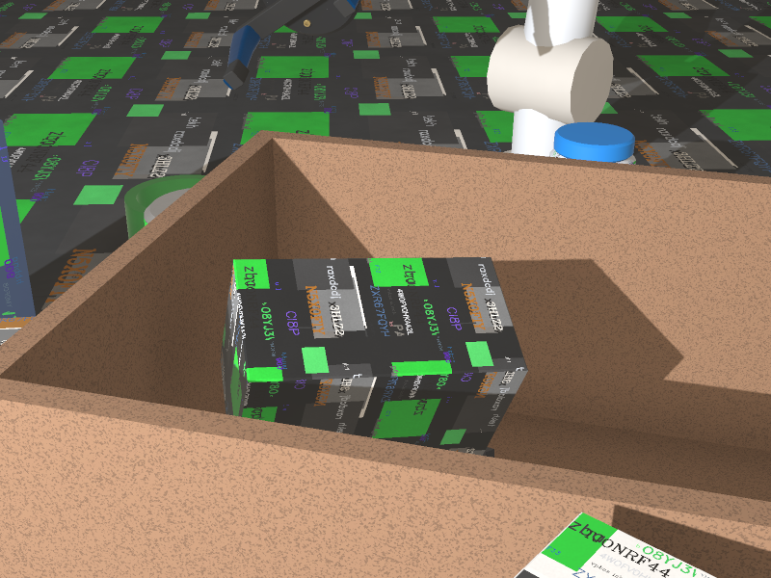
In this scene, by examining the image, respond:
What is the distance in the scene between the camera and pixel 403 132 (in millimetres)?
1143

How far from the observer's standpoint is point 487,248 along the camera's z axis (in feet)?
1.911

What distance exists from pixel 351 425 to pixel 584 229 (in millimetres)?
196

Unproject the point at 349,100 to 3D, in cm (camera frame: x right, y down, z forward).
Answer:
(-4.6, -23.9, 125.7)

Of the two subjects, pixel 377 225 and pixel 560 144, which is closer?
pixel 377 225

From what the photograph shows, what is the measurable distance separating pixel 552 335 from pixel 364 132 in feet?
1.958

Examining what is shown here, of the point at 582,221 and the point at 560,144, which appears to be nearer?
the point at 582,221

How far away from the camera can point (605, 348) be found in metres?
0.592

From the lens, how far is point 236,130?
1144 mm

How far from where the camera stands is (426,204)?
1.903 ft

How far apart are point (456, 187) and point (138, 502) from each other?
0.964 feet

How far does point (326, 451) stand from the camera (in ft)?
1.019

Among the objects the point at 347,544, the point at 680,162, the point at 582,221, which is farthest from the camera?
the point at 680,162

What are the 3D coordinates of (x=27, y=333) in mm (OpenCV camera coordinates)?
(-135, 17, 375)

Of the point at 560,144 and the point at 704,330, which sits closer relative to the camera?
the point at 704,330

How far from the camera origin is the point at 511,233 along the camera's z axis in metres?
0.575

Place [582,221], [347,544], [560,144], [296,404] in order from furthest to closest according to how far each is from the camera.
[560,144] > [582,221] > [296,404] > [347,544]

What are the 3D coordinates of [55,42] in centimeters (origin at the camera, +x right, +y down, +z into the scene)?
(-50.6, -37.7, 152.0)

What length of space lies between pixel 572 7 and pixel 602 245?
0.372 m

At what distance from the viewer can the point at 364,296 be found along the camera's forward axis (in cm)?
44.7

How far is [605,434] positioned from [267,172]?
25.9 centimetres

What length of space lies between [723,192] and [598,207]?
67 millimetres

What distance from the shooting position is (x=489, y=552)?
31.1cm
